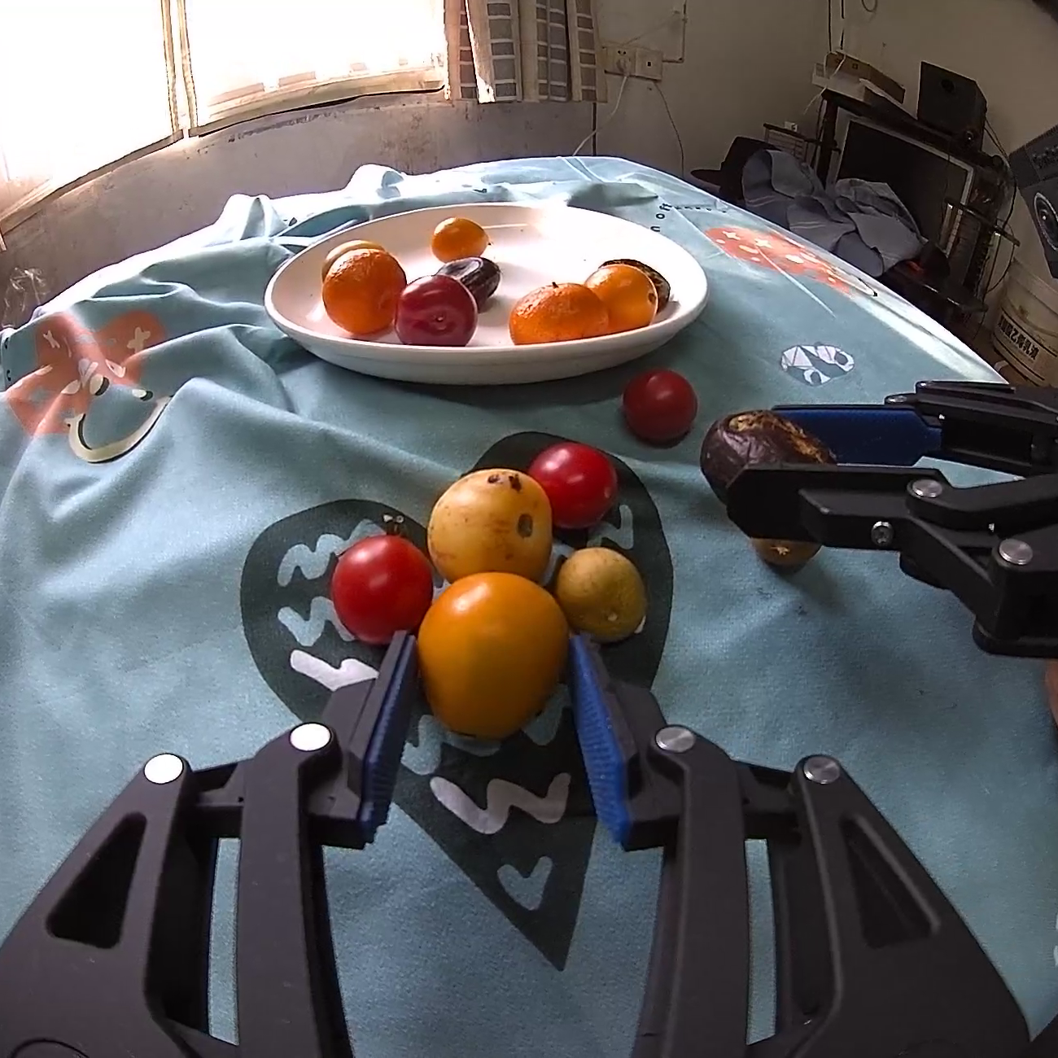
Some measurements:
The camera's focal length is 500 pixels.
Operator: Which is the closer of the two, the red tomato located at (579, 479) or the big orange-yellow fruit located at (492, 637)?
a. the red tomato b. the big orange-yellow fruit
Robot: b
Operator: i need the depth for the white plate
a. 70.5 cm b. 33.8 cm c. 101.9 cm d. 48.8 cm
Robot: b
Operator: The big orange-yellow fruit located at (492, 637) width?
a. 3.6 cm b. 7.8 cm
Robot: a
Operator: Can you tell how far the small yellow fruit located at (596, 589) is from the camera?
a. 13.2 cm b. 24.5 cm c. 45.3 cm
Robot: a
